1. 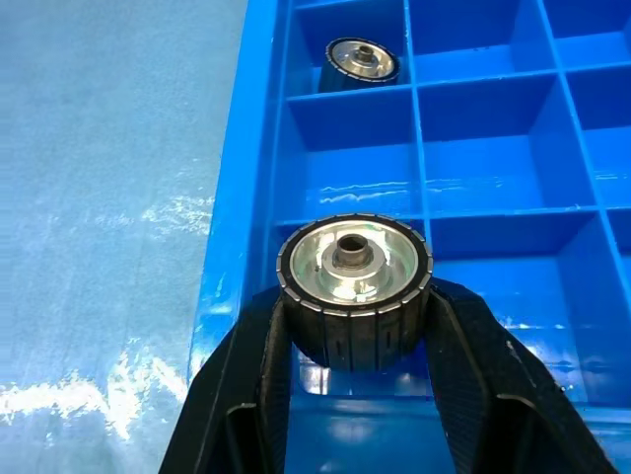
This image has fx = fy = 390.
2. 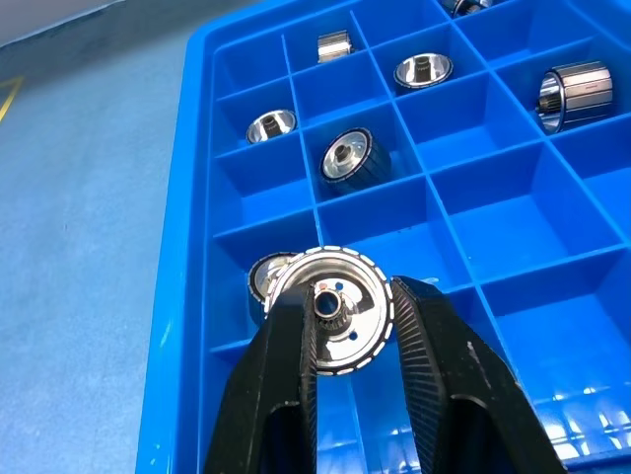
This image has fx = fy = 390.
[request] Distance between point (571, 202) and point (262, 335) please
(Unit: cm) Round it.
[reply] 14
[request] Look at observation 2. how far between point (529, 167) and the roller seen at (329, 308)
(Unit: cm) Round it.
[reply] 12
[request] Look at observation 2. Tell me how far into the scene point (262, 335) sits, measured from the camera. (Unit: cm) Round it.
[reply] 8
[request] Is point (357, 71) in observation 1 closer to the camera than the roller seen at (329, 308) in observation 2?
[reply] no
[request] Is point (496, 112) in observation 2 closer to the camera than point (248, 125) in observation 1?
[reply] no
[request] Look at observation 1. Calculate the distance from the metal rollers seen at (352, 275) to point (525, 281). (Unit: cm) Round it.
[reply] 8
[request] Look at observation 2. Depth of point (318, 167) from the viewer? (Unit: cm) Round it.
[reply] 22
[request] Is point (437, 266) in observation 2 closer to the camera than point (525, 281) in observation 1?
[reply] no
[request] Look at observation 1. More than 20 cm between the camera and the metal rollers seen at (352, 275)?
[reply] no
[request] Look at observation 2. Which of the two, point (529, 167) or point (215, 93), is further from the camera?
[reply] point (215, 93)
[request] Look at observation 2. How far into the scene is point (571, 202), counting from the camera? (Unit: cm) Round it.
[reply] 15
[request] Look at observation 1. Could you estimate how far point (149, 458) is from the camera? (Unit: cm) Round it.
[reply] 14
